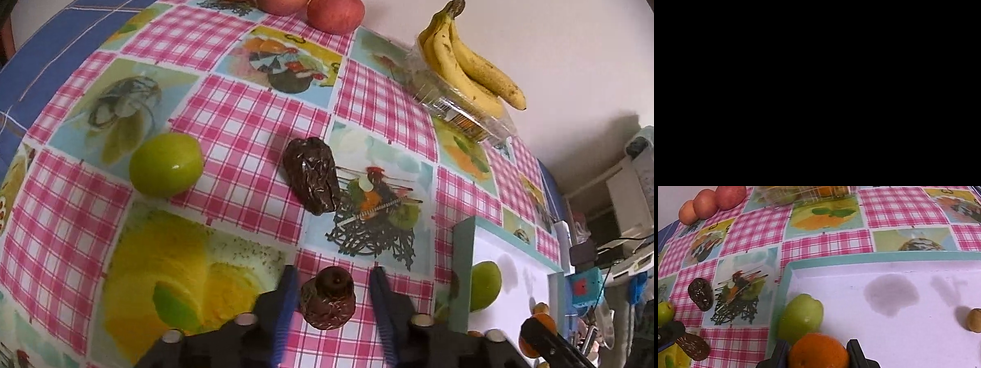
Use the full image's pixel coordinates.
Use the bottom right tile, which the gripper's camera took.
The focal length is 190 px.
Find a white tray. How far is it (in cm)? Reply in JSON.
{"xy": [909, 268], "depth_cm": 19.1}
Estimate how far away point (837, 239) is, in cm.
23.5
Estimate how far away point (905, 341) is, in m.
0.162
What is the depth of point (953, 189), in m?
0.248
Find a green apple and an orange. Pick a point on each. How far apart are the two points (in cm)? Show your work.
Green apple: pixel (800, 318), depth: about 16.3 cm
Orange: pixel (818, 363), depth: about 9.3 cm
Difference in the image plane: about 2.1 cm
Depth difference = 16.3 - 9.3 = 7.0 cm
Distance = sqrt(difference in the image plane^2 + depth difference^2) = sqrt(2.1^2 + 7.0^2) = 7.3 cm
